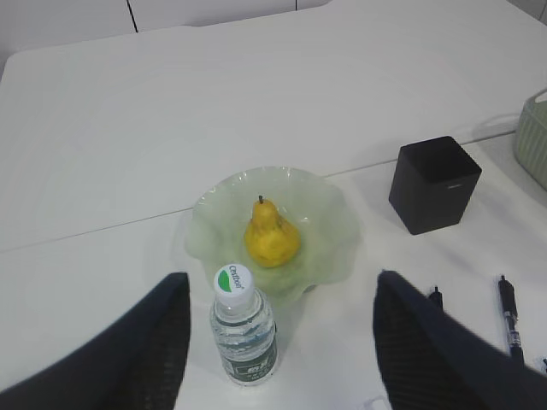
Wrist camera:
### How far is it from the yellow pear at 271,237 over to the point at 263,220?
It's about 2.2cm.

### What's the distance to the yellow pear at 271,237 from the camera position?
Looks like 51.3cm.

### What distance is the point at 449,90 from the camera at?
Maybe 80.6cm.

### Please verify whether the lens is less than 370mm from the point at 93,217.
No.

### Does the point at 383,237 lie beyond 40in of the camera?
No.

